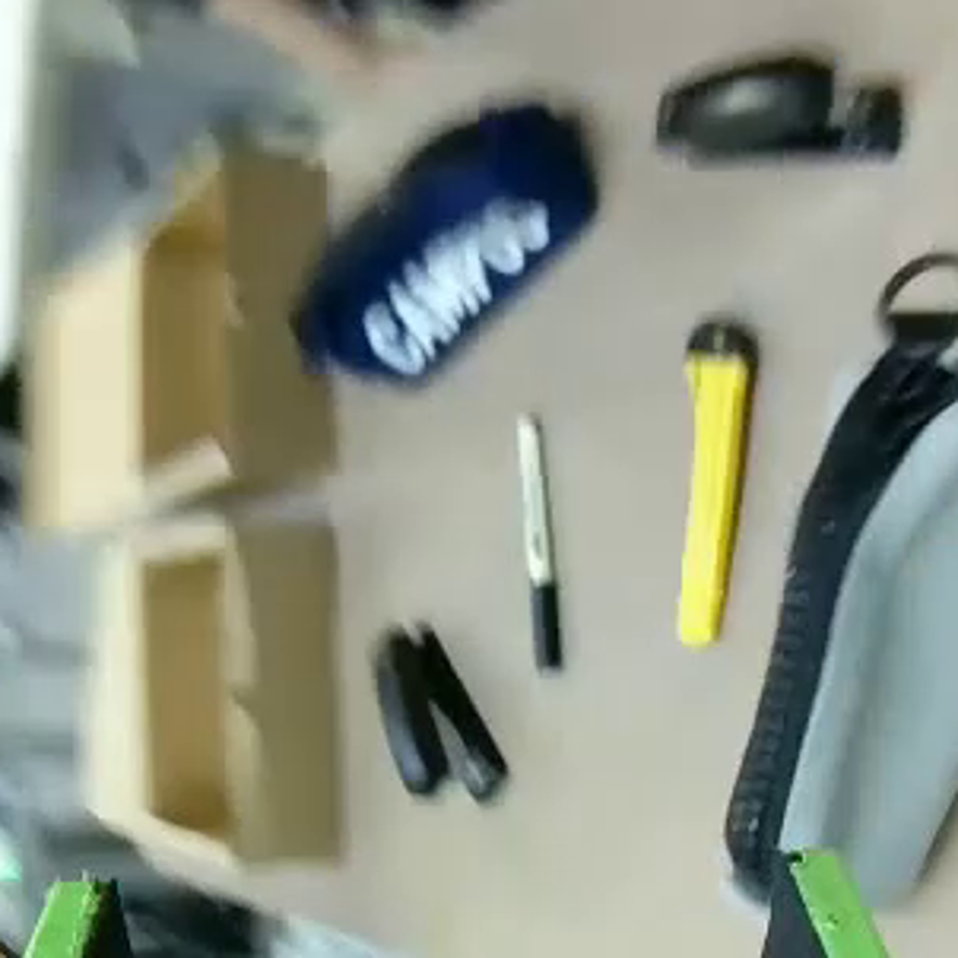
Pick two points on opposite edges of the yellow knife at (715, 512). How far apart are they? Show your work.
Actual span ≈ 14.6 cm
Opposite edges: (711, 642), (723, 319)
Span in pixels = √((723 - 711)² + (642 - 319)²) = 323 px
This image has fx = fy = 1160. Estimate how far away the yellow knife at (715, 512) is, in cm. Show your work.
Distance = focal length · actual span / span in pixels = 1160 · 14.6 / 323 = 52.4 cm
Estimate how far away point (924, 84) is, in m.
0.40
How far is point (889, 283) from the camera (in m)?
0.42
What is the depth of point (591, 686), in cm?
59.0
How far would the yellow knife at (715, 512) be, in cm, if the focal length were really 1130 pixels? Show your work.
Distance = focal length · actual span / span in pixels = 1130 · 14.6 / 323 = 51.1 cm
